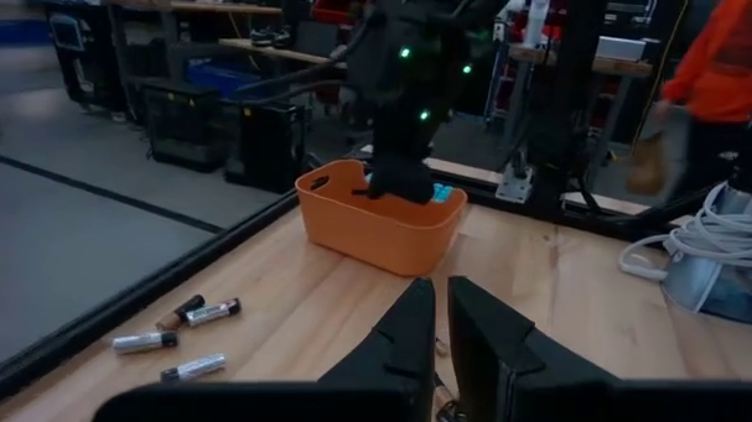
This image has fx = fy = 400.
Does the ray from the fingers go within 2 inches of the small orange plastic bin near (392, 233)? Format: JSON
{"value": false}
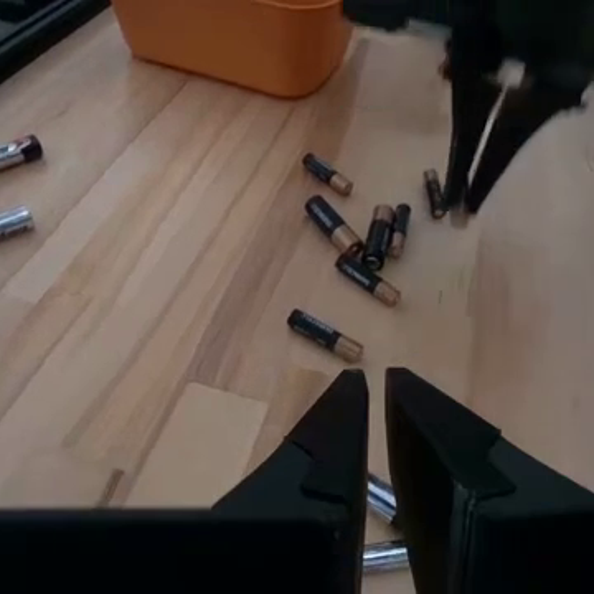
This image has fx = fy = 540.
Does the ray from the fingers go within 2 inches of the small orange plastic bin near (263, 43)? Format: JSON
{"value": false}
